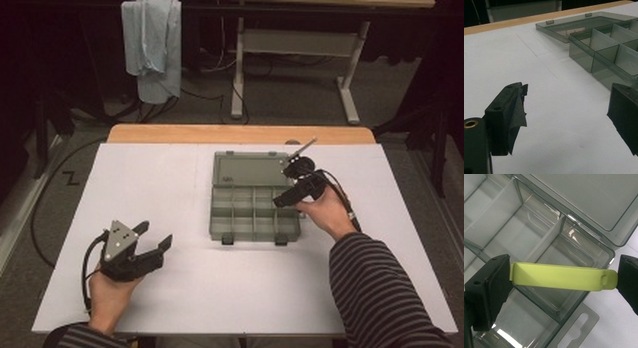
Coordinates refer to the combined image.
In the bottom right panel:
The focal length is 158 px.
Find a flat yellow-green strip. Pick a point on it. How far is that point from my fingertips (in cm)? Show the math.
Where the fingertips would meet: pixel (563, 270), depth ≈ 11.2 cm
Flat yellow-green strip: pixel (561, 276), depth ≈ 8.8 cm
Ahead = object depth - fingertip depth = 8.8 - 11.2 = -2.4 cm
Right of the fingertips ≈ -0.3 cm
Down from the fingertips ≈ 0.2 cm
Straight-line distance = sqrt(ahead^2 + right^2 + down^2) = sqrt((-2.4)^2 + (-0.3)^2 + 0.2^2) = 2.4 cm
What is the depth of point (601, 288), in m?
0.09
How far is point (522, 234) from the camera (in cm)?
15.6
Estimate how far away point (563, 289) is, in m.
0.15
